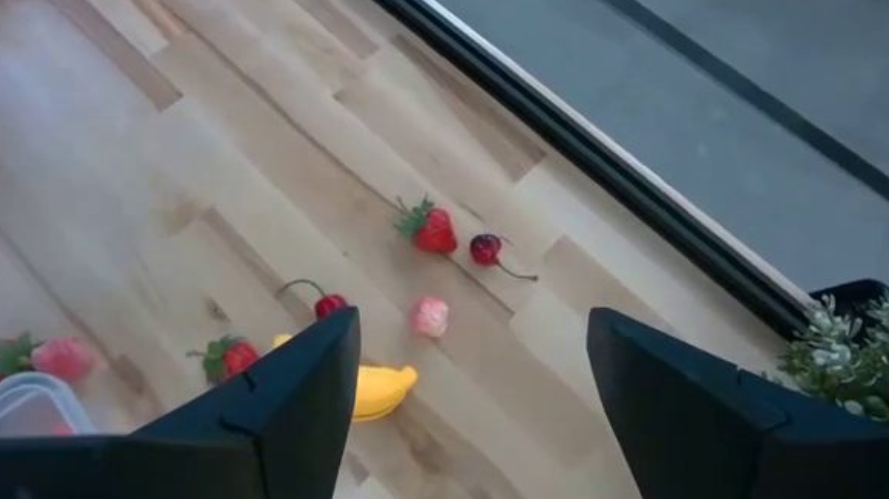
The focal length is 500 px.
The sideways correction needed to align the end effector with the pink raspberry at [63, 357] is 0.253m to the left.
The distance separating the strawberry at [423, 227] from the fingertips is 0.245m.
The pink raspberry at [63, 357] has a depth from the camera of 0.318m.
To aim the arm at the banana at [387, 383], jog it 0.044m to the left and 0.138m down.
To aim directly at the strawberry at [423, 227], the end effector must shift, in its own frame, down.
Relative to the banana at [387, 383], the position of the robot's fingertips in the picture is higher.
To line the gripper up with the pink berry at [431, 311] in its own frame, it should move 0.017m to the left and 0.104m down.
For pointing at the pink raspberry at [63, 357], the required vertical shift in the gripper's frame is down.
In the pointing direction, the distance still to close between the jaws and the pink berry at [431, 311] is 0.203m.
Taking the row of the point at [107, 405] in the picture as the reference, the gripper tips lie above it.
